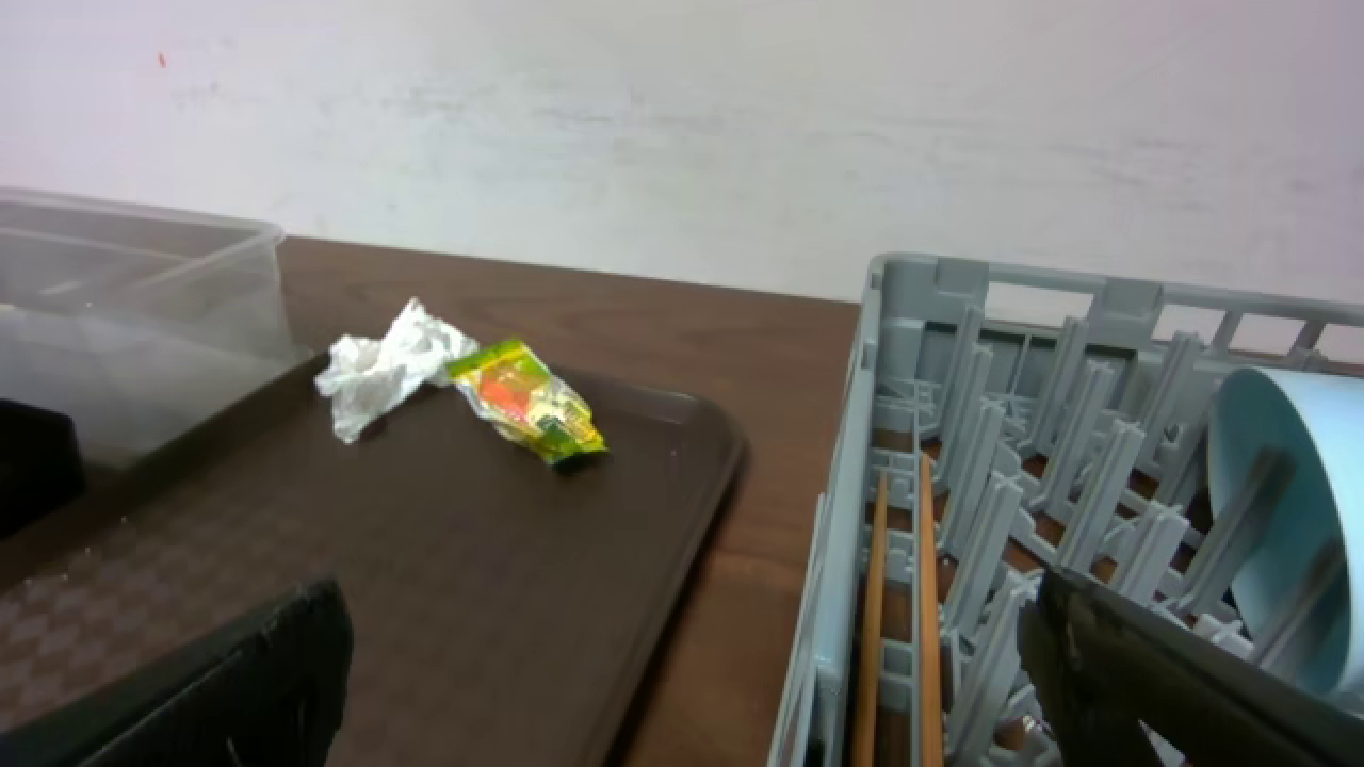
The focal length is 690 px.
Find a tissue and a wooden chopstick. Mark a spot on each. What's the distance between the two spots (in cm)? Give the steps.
Tissue: at (376, 371), depth ≈ 42.9 cm
Wooden chopstick: at (868, 674), depth ≈ 26.0 cm
Difference in the image plane ≈ 28.4 cm
Depth difference = 42.9 - 26.0 = 16.9 cm
Straight-line distance = sqrt(difference in the image plane^2 + depth difference^2) = sqrt(28.4^2 + 16.9^2) = 33.0 cm
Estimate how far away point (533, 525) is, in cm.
34.7
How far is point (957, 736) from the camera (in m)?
0.244
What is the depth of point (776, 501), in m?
0.370
